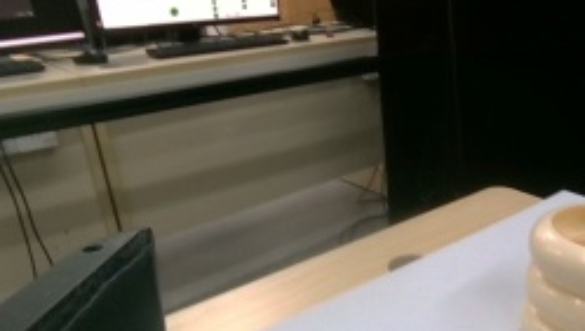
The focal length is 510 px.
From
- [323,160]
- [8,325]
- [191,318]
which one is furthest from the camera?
[323,160]

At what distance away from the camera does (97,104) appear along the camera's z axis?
3.334 feet

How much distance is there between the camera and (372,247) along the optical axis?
0.569m

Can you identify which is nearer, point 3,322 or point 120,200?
point 3,322

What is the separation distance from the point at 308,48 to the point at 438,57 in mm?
457

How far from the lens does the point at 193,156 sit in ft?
5.115

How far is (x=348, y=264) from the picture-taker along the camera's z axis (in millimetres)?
537

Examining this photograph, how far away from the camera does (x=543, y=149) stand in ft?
4.176

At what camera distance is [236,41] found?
1759 millimetres

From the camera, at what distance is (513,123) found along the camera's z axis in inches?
53.35

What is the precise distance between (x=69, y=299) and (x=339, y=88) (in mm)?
1776

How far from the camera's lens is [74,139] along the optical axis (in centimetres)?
136.0

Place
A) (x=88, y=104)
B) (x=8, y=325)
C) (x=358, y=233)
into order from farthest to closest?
(x=358, y=233), (x=88, y=104), (x=8, y=325)

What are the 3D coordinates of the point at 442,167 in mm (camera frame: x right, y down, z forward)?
(476, 7, 1576)

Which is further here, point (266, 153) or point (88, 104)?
point (266, 153)

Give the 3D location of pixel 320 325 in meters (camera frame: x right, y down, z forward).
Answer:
(0.024, 0.133, 0.414)

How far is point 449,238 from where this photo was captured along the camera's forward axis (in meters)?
0.571

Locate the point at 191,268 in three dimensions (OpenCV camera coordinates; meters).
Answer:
(-0.352, 0.367, 1.827)

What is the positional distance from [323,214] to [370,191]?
0.867 feet

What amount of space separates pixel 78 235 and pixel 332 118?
0.891m

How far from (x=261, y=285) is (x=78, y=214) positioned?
1.026 m

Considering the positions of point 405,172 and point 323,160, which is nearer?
point 405,172

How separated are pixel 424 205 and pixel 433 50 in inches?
18.99
